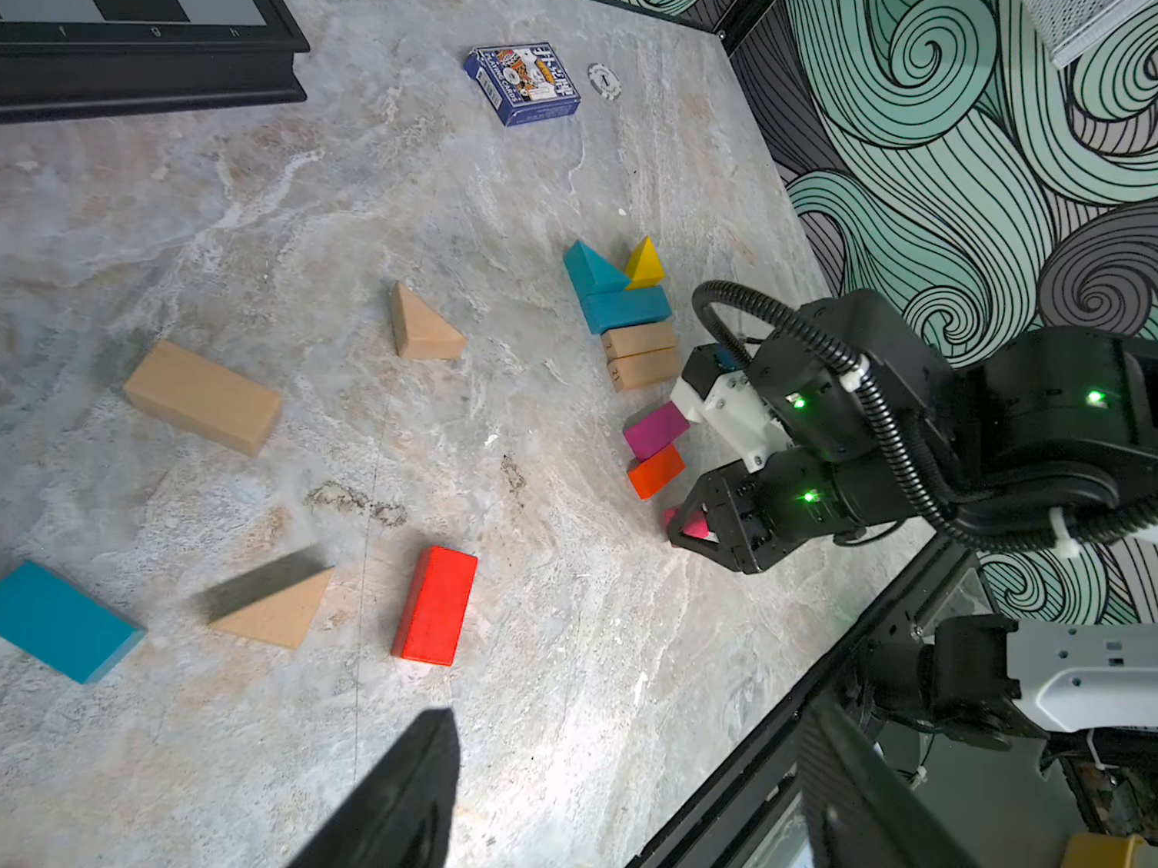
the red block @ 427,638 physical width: 3 cm
